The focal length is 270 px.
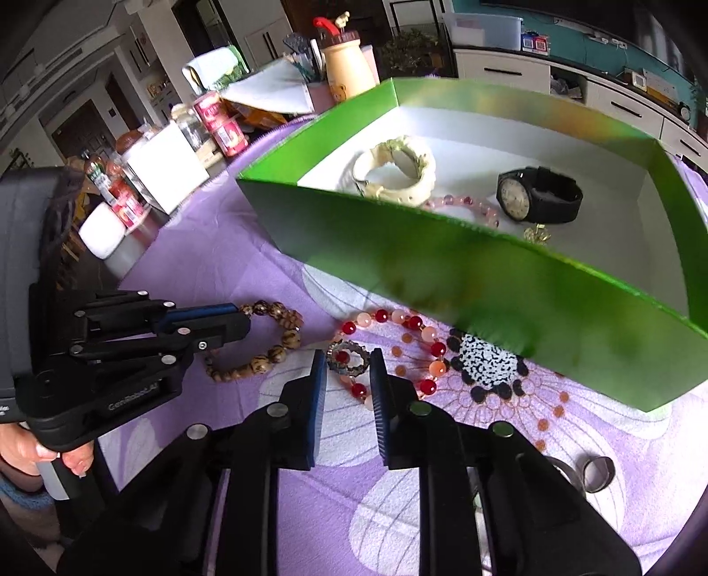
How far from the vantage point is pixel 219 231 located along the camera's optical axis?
0.840 ft

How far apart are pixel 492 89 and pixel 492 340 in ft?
0.71

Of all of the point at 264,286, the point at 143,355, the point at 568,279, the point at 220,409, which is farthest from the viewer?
the point at 264,286

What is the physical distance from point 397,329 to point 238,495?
0.379ft

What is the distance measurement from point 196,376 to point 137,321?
0.06m

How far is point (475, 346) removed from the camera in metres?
0.13

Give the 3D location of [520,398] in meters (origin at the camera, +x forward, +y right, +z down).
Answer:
(0.104, 0.081, 0.052)

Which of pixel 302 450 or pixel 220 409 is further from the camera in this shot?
pixel 220 409

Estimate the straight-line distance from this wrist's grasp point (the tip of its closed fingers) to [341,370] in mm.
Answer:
7

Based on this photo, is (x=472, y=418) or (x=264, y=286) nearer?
(x=472, y=418)

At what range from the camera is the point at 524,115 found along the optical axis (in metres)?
0.17

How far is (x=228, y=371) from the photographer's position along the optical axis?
0.15m

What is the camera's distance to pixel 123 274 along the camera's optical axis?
0.30 m

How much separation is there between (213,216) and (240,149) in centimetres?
21.3

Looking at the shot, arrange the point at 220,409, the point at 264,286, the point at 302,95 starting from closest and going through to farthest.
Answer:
the point at 220,409
the point at 264,286
the point at 302,95

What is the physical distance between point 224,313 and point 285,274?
53 mm

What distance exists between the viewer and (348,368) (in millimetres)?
130

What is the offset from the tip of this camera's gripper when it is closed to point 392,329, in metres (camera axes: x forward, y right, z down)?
(0.017, 0.022, -0.014)

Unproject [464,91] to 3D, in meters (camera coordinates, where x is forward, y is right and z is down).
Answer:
(0.188, 0.107, -0.183)

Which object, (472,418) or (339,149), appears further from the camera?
(339,149)

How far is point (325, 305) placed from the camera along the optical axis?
166mm

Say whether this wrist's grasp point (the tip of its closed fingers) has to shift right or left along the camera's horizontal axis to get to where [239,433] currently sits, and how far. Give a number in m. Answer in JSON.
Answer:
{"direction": "left", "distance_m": 0.033}

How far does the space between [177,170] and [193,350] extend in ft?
1.18

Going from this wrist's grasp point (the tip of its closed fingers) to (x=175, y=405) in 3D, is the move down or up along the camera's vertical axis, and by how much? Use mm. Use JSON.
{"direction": "down", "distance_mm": 47}

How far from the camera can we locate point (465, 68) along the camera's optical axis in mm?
1143

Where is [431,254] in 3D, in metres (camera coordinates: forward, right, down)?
(0.100, 0.031, -0.013)

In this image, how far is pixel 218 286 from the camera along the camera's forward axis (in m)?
0.21
